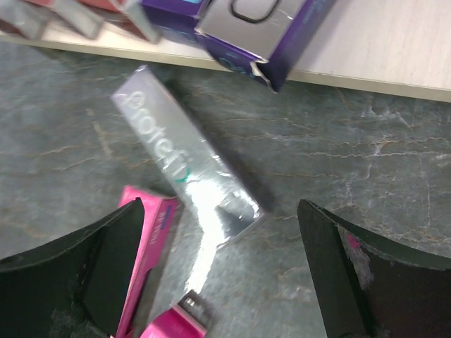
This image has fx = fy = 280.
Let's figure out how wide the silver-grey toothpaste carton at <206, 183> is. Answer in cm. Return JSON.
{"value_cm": 4.4}
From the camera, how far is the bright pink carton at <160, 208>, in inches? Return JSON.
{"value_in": 9.1}
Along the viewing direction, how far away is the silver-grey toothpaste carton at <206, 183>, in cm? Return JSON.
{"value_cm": 21.1}
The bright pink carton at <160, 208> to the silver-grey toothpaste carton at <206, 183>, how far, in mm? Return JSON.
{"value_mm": 49}
